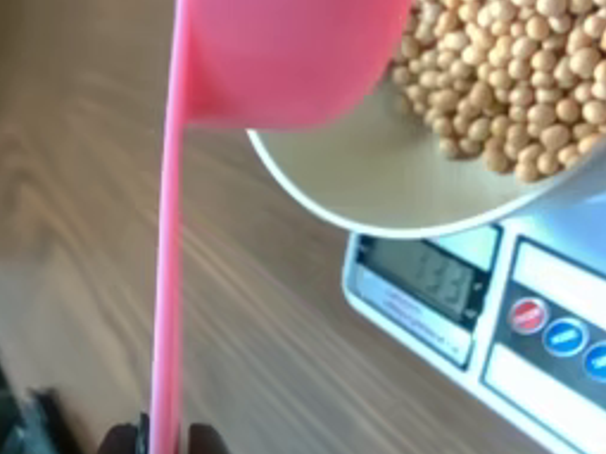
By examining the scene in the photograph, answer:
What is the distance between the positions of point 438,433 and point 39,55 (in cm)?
57.8

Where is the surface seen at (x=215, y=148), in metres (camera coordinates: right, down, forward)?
(-0.054, -0.047, 0.459)

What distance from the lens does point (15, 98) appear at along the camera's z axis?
0.793 metres

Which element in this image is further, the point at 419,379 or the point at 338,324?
the point at 338,324

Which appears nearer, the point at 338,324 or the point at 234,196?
the point at 338,324

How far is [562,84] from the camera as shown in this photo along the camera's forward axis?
0.216 m

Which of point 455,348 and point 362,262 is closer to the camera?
point 455,348

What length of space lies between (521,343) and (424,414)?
70mm

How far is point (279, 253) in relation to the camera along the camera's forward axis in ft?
1.320

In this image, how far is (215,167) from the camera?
18.05 inches

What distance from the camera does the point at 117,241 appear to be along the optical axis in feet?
1.847

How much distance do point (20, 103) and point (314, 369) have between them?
1.768ft

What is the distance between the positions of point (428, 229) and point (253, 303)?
24.7 cm

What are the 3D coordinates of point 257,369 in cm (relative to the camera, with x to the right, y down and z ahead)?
(-2.5, 7.5, 41.4)

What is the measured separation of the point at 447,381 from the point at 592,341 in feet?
0.259

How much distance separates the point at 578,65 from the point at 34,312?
0.603 metres

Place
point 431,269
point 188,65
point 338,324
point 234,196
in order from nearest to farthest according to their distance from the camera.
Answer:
point 188,65 → point 431,269 → point 338,324 → point 234,196

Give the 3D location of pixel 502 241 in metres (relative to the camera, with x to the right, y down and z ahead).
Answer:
(0.064, 0.004, 0.271)

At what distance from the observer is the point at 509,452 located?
29.1 cm

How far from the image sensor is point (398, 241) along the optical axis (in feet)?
1.022

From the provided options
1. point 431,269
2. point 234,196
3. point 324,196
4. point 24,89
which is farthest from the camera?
point 24,89

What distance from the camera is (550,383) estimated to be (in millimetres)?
260

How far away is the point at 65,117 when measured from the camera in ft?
2.187
